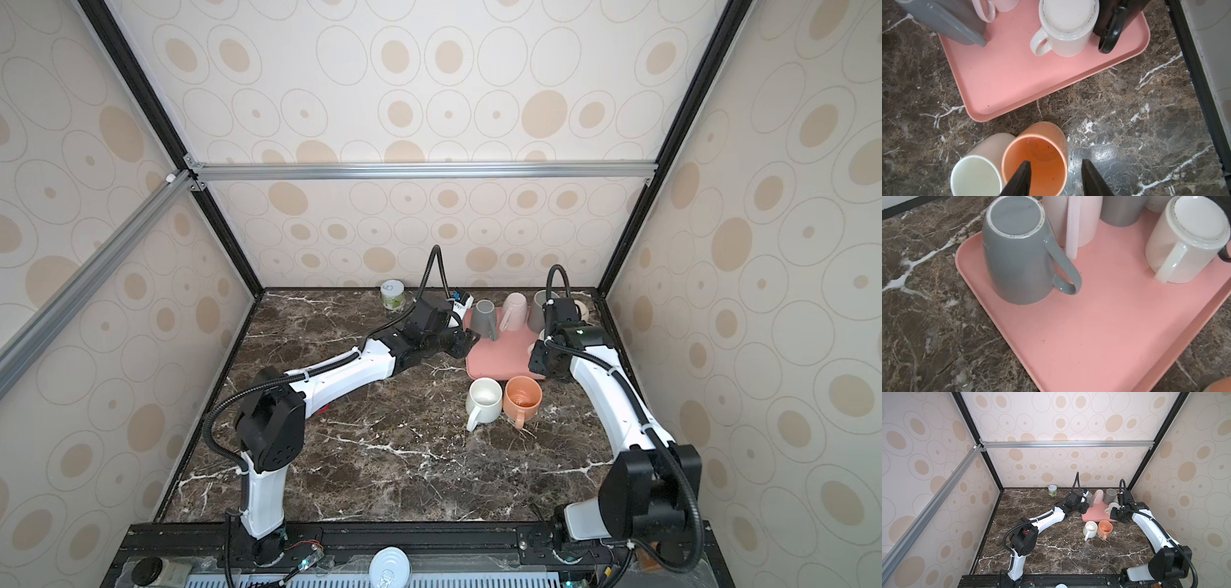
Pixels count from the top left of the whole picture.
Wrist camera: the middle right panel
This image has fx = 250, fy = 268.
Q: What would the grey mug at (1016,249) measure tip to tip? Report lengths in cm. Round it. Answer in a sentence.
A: The estimate for the length of the grey mug at (1016,249) is 11 centimetres.
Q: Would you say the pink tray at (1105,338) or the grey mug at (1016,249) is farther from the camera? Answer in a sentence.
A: Of the pink tray at (1105,338) and the grey mug at (1016,249), the more remote from the camera is the pink tray.
